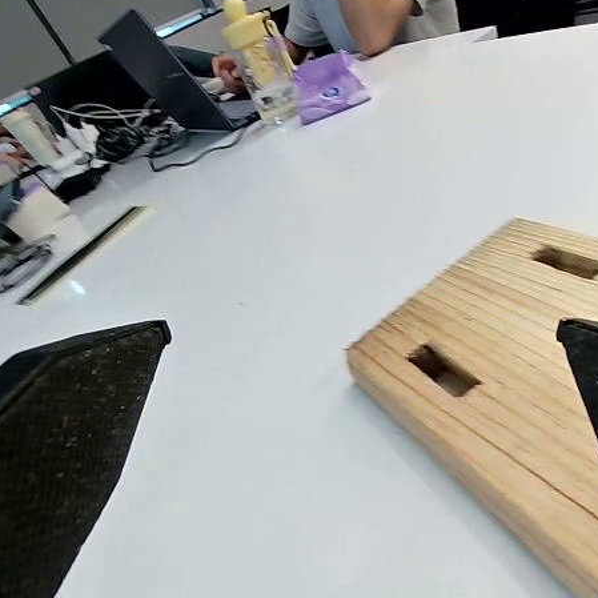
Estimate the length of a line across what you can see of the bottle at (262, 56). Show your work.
Physical size ~ 8.1 cm
Edge pixels: (239, 66), (284, 47)
Size in pixels = sqrt((284 - 239)**2 + (66 - 47)**2) = 49 px
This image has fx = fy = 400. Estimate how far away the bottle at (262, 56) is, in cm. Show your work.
Depth = focal length * physical size / size in pixels = 400 * 8.1 / 49 = 66.1 cm
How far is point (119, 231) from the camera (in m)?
0.560
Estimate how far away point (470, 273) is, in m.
0.219
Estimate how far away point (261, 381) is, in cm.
24.7
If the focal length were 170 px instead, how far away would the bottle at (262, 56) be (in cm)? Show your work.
Depth = focal length * physical size / size in pixels = 170 * 8.1 / 49 = 28.1 cm
